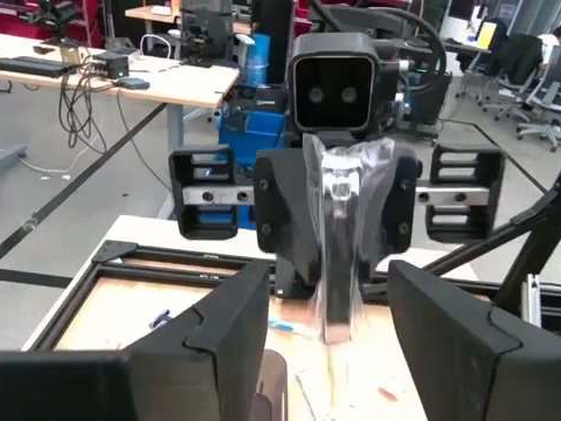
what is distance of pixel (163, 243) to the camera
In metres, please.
0.74 m
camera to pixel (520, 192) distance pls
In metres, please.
3.13 m
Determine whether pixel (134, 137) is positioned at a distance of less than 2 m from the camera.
no
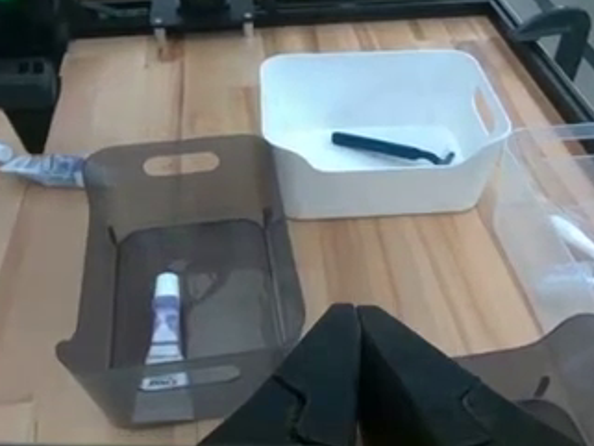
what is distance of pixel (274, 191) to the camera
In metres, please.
0.47 m
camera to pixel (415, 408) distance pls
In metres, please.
0.07 m
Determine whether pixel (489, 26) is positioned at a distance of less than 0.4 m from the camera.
no
